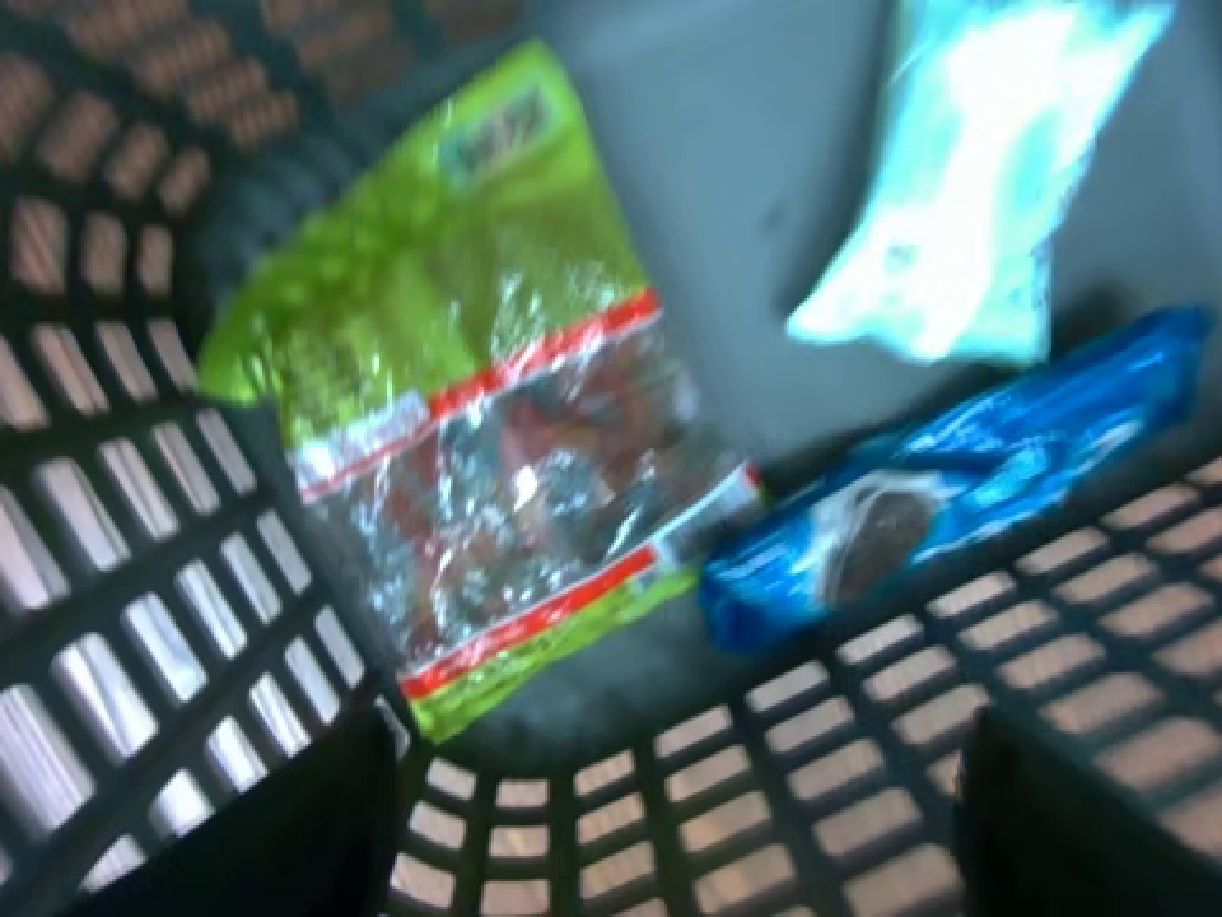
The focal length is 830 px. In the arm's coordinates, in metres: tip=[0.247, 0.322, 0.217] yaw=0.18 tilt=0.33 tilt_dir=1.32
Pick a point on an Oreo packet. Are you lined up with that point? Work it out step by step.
Oreo packet: pixel (955, 480)
Going straight down, the gripper lands at: (588, 485)
Offset right in the picture ≈ 0.120 m
Offset up in the picture ≈ 0.002 m
Picture right, in the arm's axes = (cos(yaw), sin(yaw)) = (cos(0.18), sin(0.18)) = (0.984, 0.179)
Picture up, in the arm's axes = (-sin(yaw), cos(yaw)) = (-0.179, 0.984)
Move = offset right × picture right + offset up × picture up = 0.120 × (0.984, 0.179) + 0.002 × (-0.179, 0.984) = (0.118, 0.023) m
Target = tip + move = (0.247, 0.322) + (0.118, 0.023) = (0.365, 0.345) m
Length of the move = √(0.118² + 0.023²) = 0.120 m
Lined up (within 0.02 m)? 0.120 ≥ 0.02, so no
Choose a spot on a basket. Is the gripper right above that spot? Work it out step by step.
Basket: pixel (1215, 627)
Going straight down, the gripper lands at: (588, 485)
Offset right in the picture ≈ 0.170 m
Offset up in the picture ≈ -0.031 m
Picture right, in the arm's axes = (cos(yaw), sin(yaw)) = (cos(0.18), sin(0.18)) = (0.984, 0.179)
Picture up, in the arm's axes = (-sin(yaw), cos(yaw)) = (-0.179, 0.984)
Move = offset right × picture right + offset up × picture up = 0.170 × (0.984, 0.179) + (-0.031) × (-0.179, 0.984) = (0.173, 0.000) m
Target = tip + move = (0.247, 0.322) + (0.173, 0.000) = (0.420, 0.322) m
Length of the move = √(0.173² + 0.000²) = 0.173 m
Lined up (within 0.02 m)? 0.173 ≥ 0.02, so no
